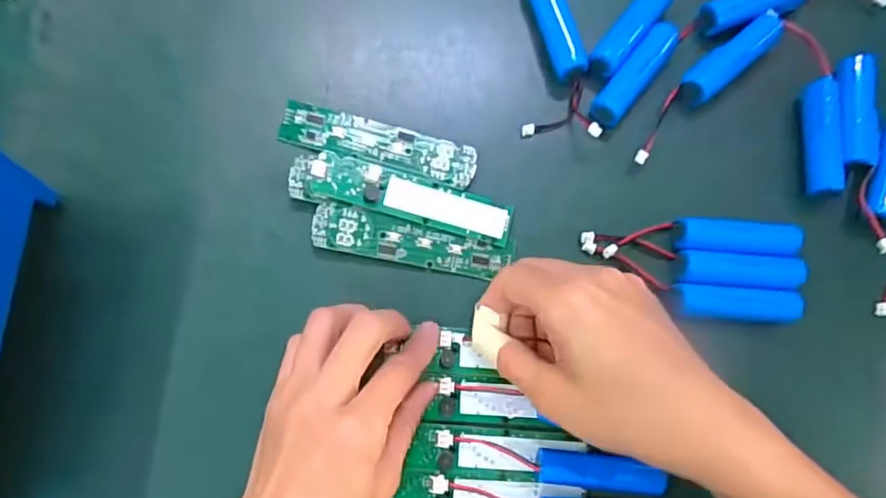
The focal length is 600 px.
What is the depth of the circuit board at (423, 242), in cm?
34.0
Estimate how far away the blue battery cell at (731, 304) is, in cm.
33.9
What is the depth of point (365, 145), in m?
0.341
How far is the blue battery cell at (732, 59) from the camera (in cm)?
36.2
